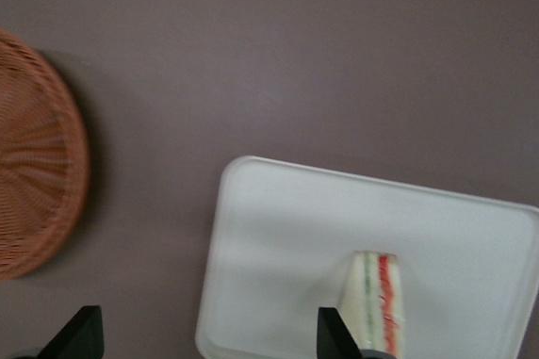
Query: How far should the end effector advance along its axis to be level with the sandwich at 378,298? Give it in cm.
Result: 22.5 cm from the fingertips.
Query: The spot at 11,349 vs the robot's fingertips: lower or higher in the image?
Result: The spot at 11,349 is lower in the image.
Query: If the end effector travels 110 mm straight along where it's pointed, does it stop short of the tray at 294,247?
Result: Yes.
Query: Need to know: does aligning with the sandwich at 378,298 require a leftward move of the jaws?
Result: No.
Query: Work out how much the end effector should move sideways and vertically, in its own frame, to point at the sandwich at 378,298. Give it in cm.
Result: The gripper should go 16.6 cm right and 10.1 cm down.
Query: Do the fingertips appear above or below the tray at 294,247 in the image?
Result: In the image, the fingertips are below the tray at 294,247.
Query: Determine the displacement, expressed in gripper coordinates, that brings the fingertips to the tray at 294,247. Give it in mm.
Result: The TCP reaches the tray at 294,247 after a tool-frame translation of 79 mm right, 58 mm down and 273 mm forward.
